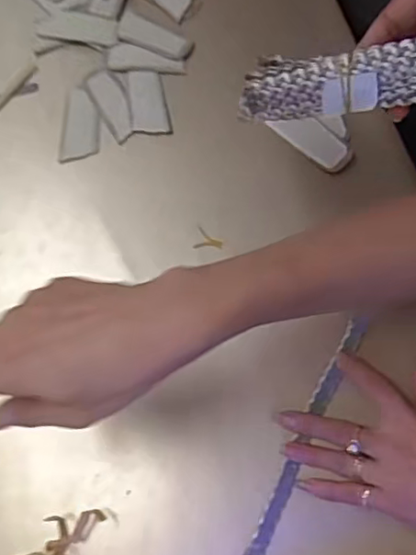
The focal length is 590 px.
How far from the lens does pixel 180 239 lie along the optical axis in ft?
1.565

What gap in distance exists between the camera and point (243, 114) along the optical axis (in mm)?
398

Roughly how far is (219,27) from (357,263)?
31.0 cm

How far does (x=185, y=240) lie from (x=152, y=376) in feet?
0.656

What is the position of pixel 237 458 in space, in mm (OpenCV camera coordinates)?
(22, 131, 416)

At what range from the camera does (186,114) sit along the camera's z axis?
510mm

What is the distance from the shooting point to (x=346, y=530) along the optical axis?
0.388 meters

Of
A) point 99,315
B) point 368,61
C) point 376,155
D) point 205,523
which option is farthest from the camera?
point 376,155

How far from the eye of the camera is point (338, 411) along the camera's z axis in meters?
0.422

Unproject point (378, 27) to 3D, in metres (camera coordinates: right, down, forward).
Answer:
(0.108, -0.155, 0.375)

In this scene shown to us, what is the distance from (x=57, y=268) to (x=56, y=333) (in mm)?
193

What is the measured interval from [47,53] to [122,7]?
0.259 ft

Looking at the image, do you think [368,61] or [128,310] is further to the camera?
[368,61]

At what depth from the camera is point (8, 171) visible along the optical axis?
510 mm

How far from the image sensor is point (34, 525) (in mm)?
417

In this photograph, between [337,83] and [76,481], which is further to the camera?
[76,481]

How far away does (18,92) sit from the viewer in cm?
53.3

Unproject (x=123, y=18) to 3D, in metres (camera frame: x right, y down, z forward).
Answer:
(-0.074, -0.228, 0.545)

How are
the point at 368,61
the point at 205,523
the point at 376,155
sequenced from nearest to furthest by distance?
1. the point at 368,61
2. the point at 205,523
3. the point at 376,155

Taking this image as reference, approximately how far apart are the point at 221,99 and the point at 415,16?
0.190 m

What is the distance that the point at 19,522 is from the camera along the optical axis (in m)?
0.419

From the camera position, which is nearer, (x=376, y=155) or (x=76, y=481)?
(x=76, y=481)

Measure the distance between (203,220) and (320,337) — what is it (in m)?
0.134
